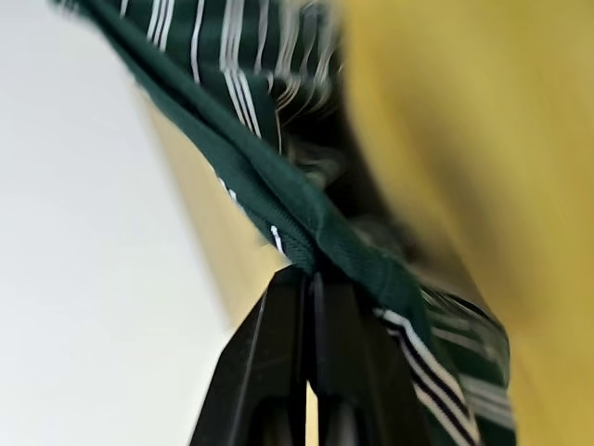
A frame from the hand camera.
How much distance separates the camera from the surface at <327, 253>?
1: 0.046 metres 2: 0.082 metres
2
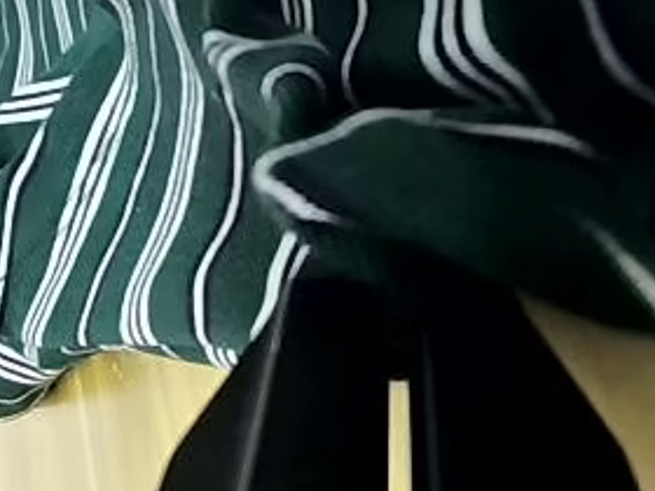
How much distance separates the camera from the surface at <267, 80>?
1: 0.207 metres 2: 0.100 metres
2
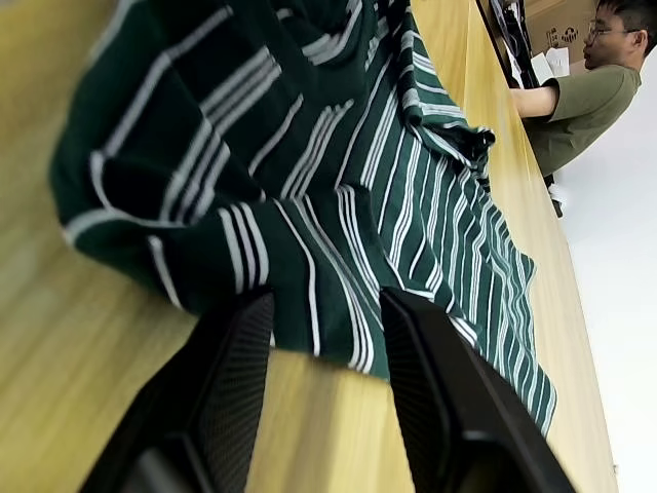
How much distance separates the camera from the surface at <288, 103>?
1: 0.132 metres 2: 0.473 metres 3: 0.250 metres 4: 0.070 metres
1
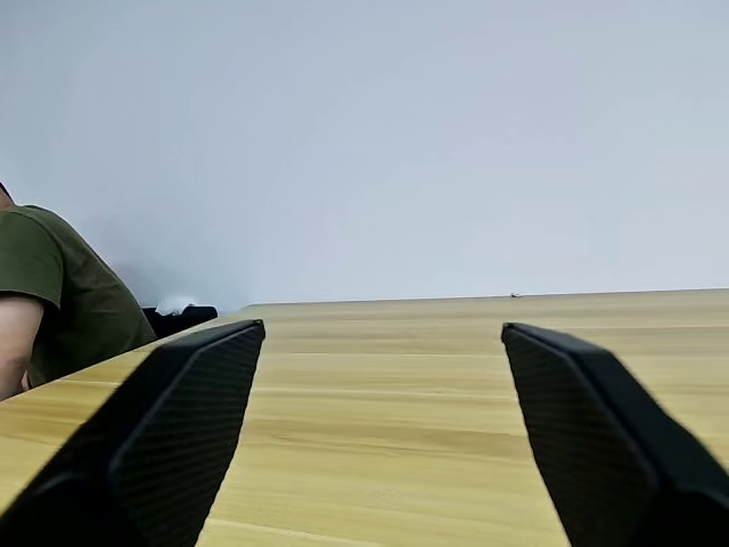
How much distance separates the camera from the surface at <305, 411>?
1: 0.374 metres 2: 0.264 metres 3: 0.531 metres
1
